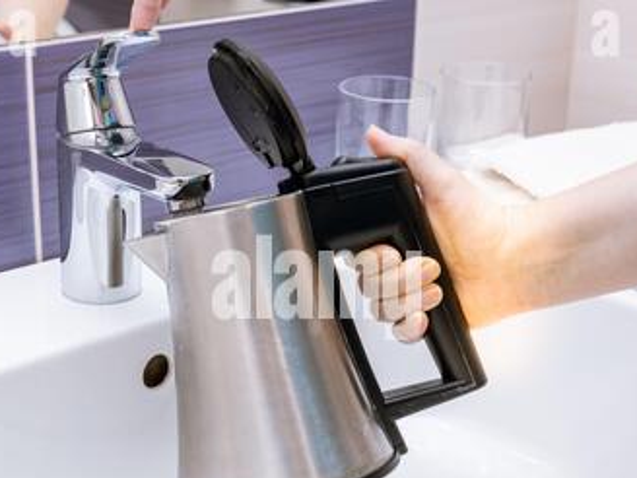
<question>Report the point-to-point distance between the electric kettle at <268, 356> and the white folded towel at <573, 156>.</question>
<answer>45 cm</answer>
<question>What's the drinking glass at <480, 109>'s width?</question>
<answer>8 cm</answer>
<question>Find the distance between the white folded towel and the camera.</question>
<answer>145 cm</answer>
